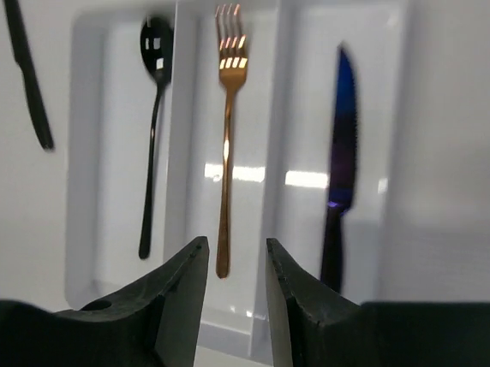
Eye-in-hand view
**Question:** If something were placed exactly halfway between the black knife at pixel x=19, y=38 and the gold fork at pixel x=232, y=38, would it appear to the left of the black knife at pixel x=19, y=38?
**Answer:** no

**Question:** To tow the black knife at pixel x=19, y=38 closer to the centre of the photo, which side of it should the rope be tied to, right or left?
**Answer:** right

